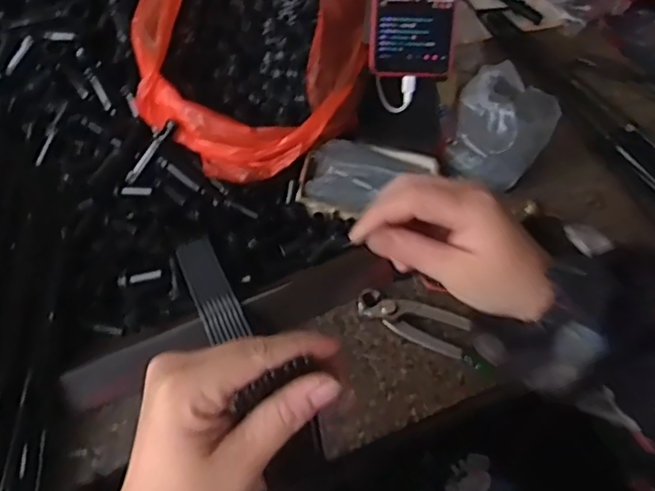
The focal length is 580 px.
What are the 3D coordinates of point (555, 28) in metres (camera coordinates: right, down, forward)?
(0.299, -0.286, 0.730)

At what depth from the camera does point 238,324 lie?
0.482m

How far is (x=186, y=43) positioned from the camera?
20.94 inches

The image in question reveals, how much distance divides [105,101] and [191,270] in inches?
7.60

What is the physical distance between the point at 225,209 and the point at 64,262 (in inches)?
5.59

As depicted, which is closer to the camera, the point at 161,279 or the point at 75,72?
the point at 161,279

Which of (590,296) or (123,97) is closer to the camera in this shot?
(590,296)

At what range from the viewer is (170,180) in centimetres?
51.6

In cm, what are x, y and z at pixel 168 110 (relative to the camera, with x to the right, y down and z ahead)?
(-14.5, -12.4, 50.6)

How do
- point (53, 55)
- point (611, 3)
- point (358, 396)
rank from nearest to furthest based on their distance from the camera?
point (358, 396), point (53, 55), point (611, 3)

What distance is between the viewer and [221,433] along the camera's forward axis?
0.259 m

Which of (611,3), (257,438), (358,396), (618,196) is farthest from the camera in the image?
(611,3)

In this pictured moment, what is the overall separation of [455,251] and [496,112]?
0.270 meters

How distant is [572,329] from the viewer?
0.992ft

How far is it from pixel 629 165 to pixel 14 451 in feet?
1.992

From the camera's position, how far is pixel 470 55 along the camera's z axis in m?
0.637

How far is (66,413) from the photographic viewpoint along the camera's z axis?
0.451 m

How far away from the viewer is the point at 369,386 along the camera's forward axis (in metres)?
0.484

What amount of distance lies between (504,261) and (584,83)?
0.447 metres

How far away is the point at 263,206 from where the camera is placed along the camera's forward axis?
532 mm

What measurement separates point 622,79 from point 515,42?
13.0cm

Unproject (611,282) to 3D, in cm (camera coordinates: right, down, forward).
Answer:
(14.3, 1.7, 30.2)
